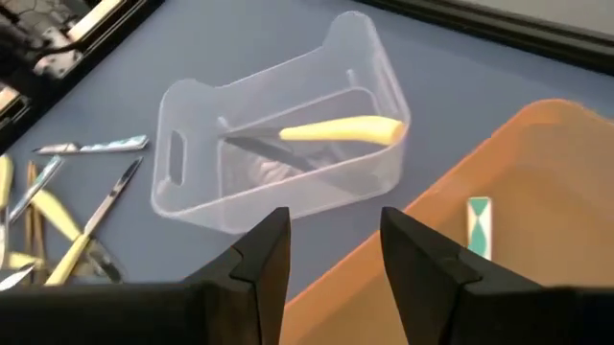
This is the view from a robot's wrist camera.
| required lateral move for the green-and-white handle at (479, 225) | right |
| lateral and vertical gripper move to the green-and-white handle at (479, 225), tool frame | right: 10.9 cm and down: 5.6 cm |
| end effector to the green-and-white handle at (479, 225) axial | 9.2 cm |
